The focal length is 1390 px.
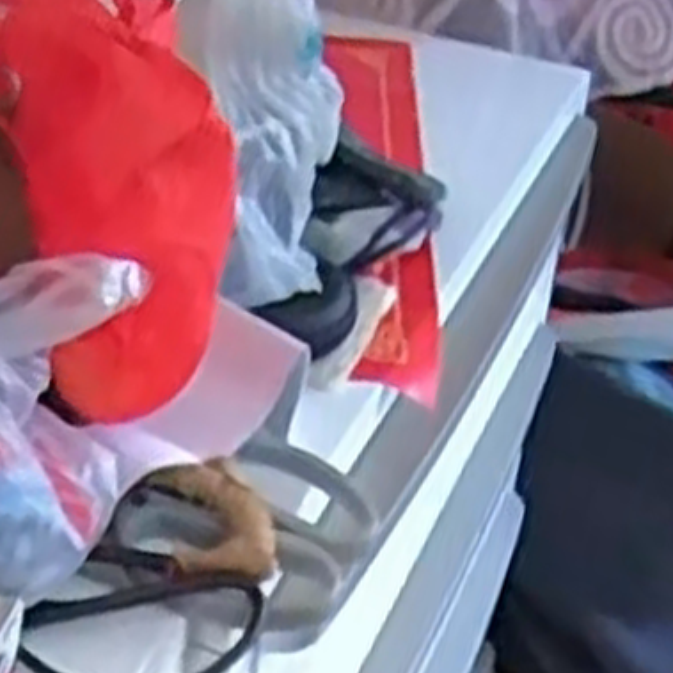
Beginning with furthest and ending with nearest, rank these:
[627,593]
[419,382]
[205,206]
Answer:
[627,593], [419,382], [205,206]

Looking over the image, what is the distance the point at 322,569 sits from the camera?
54.6 centimetres

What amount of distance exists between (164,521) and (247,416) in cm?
6.7

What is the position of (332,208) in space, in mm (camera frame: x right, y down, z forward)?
(-2, -64, 695)

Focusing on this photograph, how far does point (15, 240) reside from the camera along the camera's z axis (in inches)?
19.20

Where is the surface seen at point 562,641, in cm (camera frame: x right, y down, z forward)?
(19.6, 26.2, 127.1)

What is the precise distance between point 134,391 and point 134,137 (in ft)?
0.318

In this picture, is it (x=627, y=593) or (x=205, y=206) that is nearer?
(x=205, y=206)

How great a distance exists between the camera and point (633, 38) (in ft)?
3.886

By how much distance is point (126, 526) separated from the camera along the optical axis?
552mm

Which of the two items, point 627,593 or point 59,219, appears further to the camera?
point 627,593

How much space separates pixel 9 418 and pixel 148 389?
0.255 ft

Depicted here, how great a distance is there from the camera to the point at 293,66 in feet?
1.980

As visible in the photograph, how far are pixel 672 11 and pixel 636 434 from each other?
372 millimetres

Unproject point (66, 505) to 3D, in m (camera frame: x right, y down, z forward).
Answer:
(-0.089, 0.055, 0.468)

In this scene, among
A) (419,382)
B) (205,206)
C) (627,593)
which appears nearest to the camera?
(205,206)

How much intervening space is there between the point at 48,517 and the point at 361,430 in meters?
0.226

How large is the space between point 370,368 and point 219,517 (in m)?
0.148

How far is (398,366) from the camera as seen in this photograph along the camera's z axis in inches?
26.78

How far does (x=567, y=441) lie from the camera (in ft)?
4.000

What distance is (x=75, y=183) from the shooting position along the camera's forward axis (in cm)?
48.5

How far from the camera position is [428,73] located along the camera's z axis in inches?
40.41

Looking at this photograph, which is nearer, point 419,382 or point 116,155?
point 116,155
